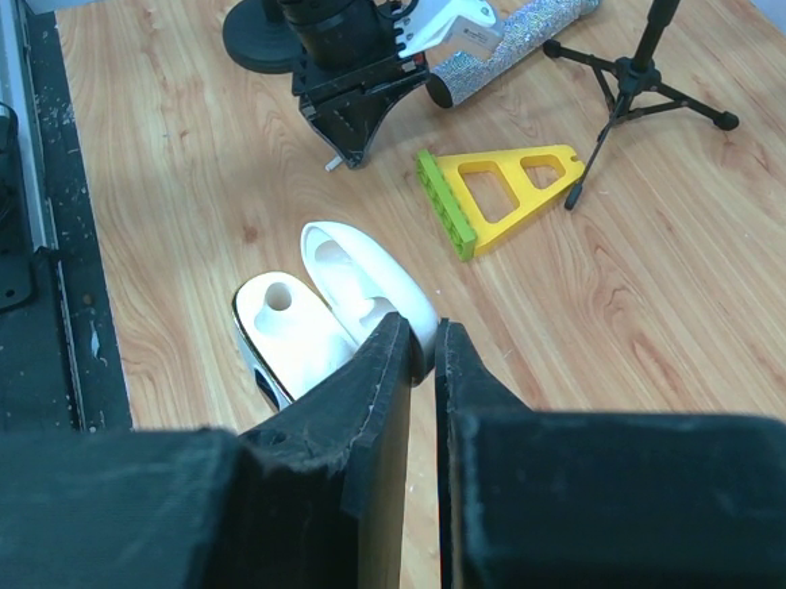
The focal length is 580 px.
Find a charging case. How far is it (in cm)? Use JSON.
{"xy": [300, 333], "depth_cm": 14.6}
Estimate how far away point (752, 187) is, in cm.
51.8
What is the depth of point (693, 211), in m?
0.504
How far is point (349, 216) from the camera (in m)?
0.488
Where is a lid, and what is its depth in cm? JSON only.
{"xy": [368, 288], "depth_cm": 15.0}
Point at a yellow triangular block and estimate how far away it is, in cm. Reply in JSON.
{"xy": [503, 162], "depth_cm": 50.2}
